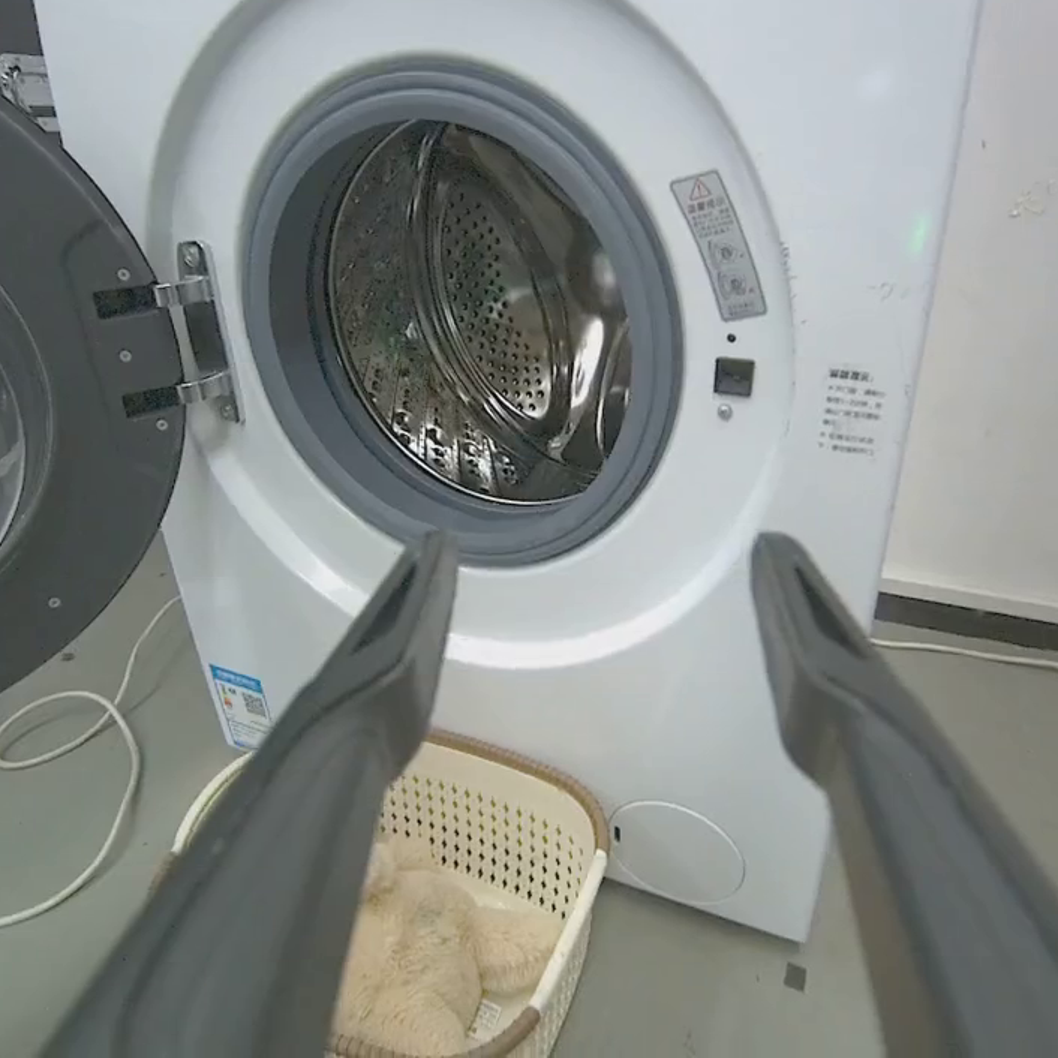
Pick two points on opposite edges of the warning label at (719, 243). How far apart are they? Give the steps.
True size ≈ 7.9 cm
Edges: (694, 176), (748, 316)
Apparent size = √((748 − 694)² + (316 − 176)²) = 150 px
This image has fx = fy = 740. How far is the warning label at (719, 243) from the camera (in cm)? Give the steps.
Distance = focal length × true size ÷ apparent size = 740 × 7.9 ÷ 150 = 39.0 cm
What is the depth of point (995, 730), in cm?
83.4
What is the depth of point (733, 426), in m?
0.44
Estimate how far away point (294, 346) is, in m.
0.58
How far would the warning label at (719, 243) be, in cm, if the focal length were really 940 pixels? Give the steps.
Distance = focal length × true size ÷ apparent size = 940 × 7.9 ÷ 150 = 49.5 cm
